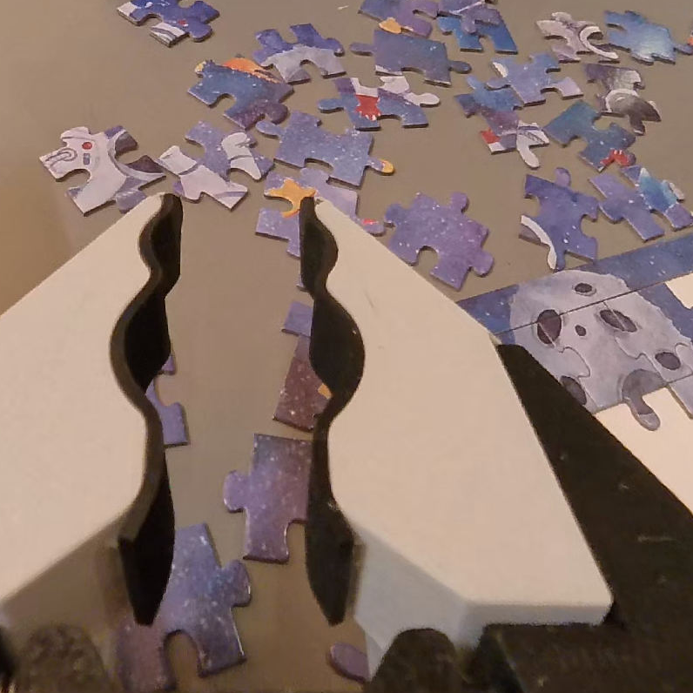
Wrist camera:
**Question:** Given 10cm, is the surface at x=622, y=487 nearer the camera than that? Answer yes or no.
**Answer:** yes

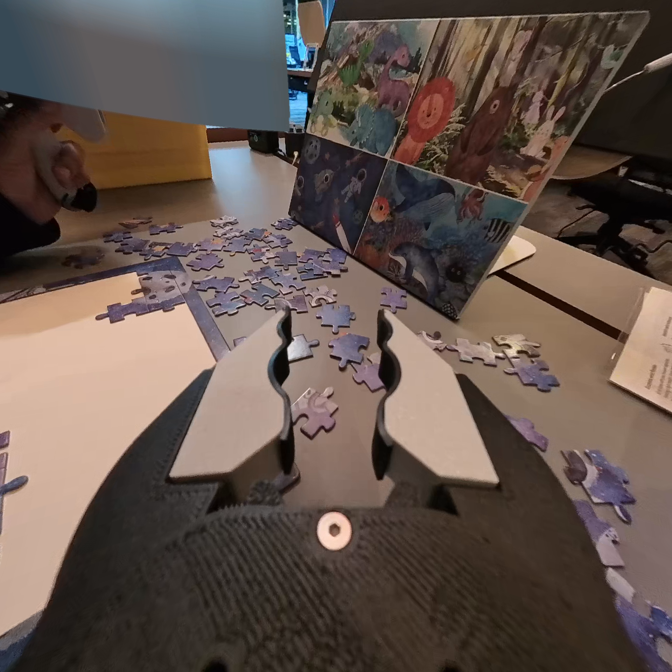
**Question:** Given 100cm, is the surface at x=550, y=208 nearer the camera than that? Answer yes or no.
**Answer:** no

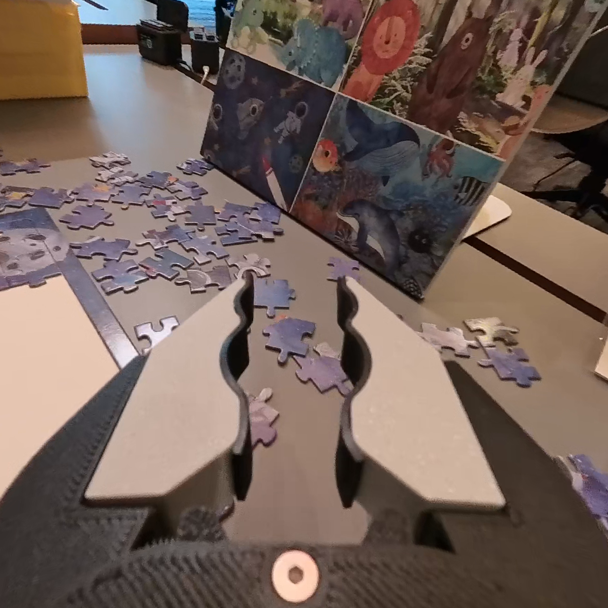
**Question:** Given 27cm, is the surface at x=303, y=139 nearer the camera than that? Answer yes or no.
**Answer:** no

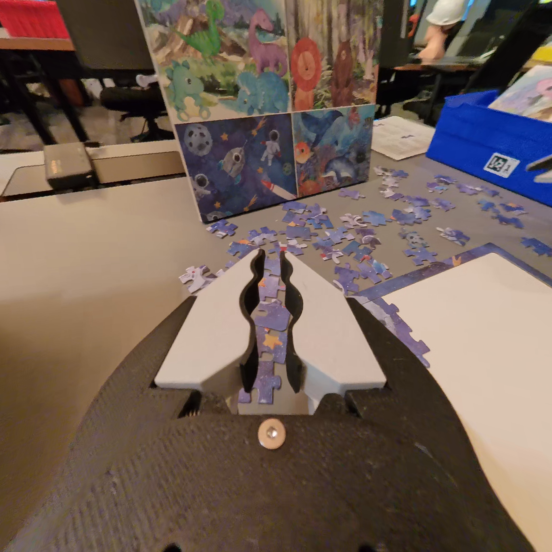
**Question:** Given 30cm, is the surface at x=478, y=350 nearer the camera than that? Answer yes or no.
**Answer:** yes

